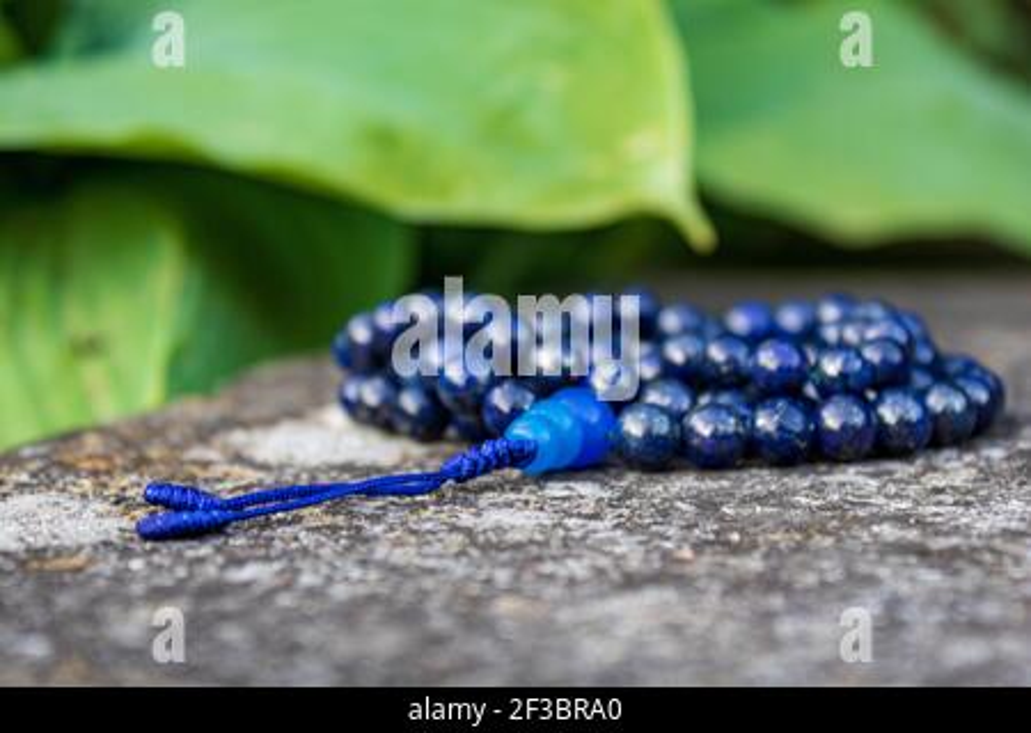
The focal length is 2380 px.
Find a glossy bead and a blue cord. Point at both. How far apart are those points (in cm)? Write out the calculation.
Glossy bead: pixel (715, 436), depth: about 29.8 cm
Blue cord: pixel (296, 498), depth: about 27.6 cm
Offset across the image: about 5.1 cm
Depth offset = 29.8 - 27.6 = 2.2 cm
Total distance = sqrt(offset across the image^2 + depth offset^2) = sqrt(5.1^2 + 2.2^2) = 5.6 cm
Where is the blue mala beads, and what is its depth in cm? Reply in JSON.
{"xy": [660, 406], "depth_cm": 30.2}
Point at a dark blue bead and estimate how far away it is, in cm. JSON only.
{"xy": [647, 436], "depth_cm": 29.8}
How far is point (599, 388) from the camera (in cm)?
30.9
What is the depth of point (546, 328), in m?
0.33
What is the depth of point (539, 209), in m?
0.38
